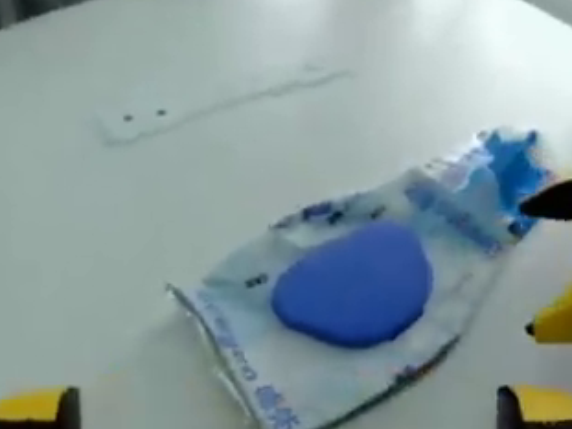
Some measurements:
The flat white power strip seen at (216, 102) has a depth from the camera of 15 inches.
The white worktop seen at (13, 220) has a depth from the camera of 10 inches.
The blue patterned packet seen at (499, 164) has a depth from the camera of 12 inches.
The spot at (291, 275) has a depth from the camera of 9 inches.
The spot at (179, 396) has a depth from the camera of 7 inches.
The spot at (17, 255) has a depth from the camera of 9 inches.
